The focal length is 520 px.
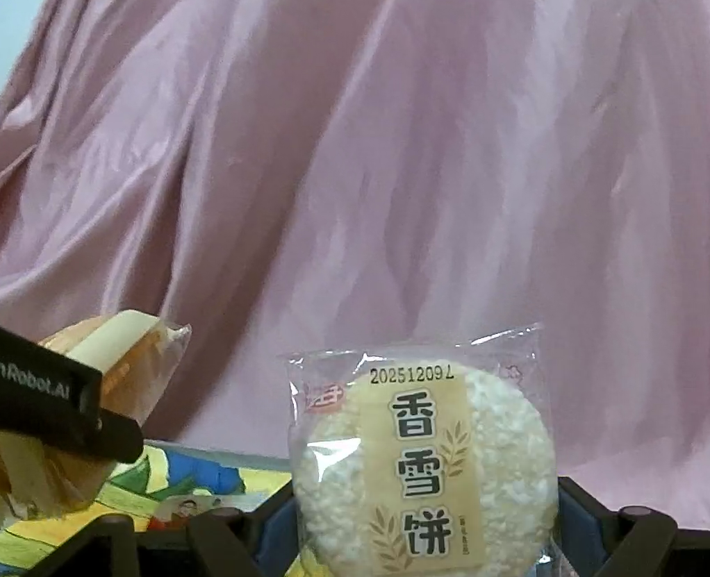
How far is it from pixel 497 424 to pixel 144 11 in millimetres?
615

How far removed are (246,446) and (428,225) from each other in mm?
274

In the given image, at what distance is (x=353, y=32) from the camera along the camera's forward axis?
53.6 cm

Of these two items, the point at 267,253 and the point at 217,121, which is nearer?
the point at 217,121

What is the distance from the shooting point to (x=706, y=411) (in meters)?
0.42

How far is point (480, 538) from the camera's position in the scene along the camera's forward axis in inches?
4.24

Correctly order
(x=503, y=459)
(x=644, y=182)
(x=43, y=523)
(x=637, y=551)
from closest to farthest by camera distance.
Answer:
(x=637, y=551) < (x=503, y=459) < (x=43, y=523) < (x=644, y=182)

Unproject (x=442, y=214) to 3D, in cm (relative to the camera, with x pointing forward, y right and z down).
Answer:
(44.2, 7.5, -6.6)

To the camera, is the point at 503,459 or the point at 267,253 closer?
the point at 503,459

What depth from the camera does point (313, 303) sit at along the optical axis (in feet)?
1.67

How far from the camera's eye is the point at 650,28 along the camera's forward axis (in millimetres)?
392

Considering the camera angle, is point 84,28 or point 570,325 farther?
point 84,28

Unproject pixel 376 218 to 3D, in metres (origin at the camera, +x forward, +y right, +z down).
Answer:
(0.500, 0.020, -0.069)

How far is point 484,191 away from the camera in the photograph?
426mm

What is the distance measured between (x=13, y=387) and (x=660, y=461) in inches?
20.36

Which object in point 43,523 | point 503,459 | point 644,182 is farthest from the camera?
point 644,182

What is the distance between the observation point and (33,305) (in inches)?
14.49

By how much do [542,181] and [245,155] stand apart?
261mm

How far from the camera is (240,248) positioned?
504 mm

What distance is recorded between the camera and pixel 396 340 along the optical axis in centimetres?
45.7

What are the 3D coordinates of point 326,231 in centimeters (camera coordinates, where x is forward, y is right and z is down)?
(52.4, -2.9, -5.8)

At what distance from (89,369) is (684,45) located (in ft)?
1.87

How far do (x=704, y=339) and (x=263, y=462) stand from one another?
431mm
